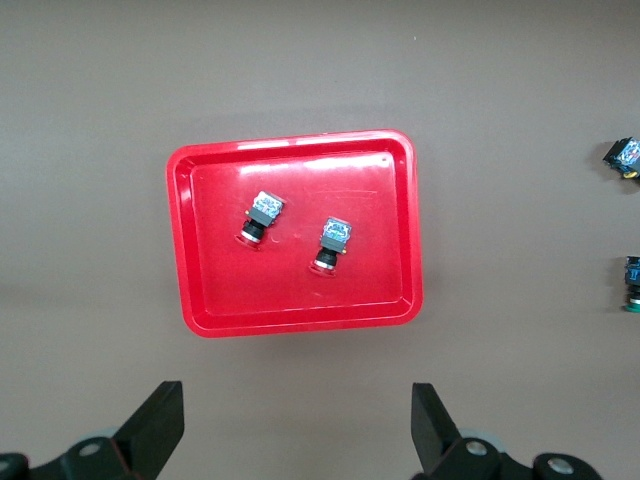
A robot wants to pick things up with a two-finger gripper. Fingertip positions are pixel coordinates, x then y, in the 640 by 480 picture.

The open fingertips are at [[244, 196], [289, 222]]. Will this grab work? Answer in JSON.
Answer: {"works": true}

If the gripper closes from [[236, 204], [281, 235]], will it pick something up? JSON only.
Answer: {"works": true}

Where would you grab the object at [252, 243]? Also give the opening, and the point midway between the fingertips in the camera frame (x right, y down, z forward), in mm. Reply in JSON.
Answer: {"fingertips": [[241, 208], [277, 230]], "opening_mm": 58, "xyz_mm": [-88, -34, 537]}

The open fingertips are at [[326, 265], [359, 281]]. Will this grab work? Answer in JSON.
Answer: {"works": false, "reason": "finger_hits_object"}

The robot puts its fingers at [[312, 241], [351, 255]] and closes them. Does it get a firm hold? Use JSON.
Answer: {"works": true}

